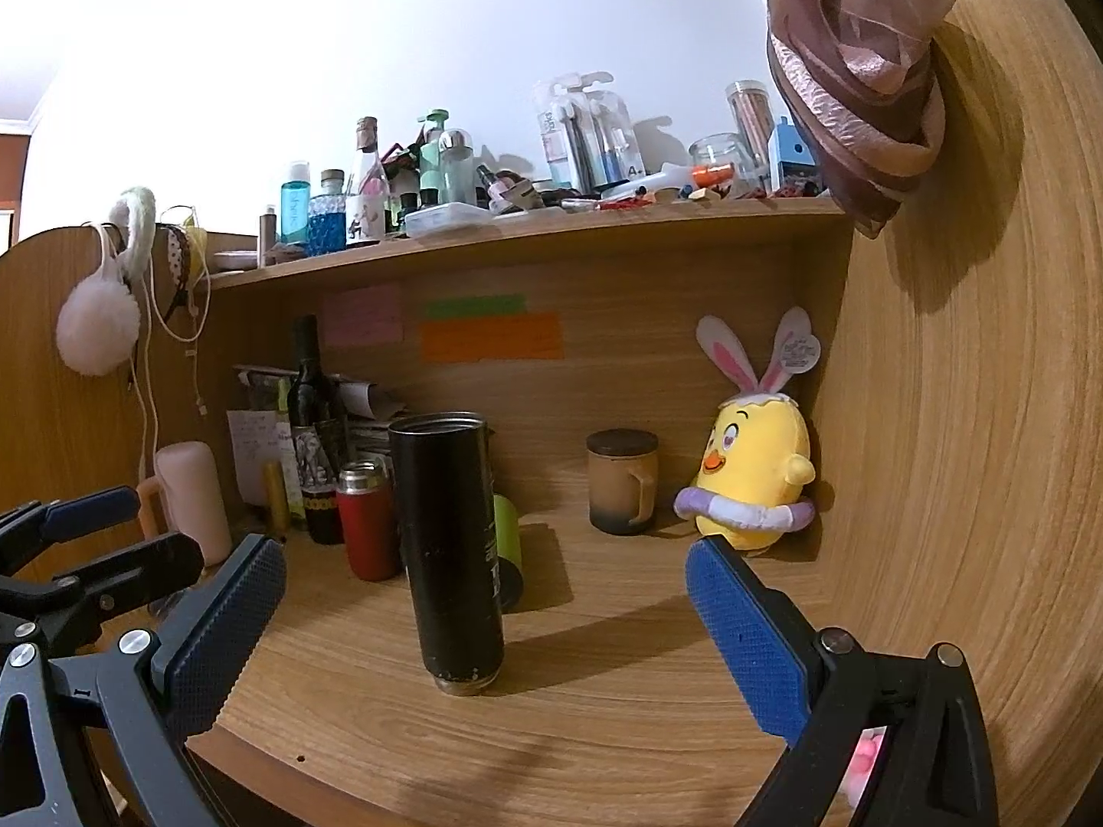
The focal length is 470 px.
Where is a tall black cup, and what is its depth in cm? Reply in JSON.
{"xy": [440, 460], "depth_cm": 27.5}
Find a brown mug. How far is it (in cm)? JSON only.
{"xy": [623, 467], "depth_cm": 53.1}
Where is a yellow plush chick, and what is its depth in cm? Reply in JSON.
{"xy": [743, 495], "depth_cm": 42.3}
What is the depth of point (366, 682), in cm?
32.5
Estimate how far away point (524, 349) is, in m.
0.64
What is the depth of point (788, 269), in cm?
49.1
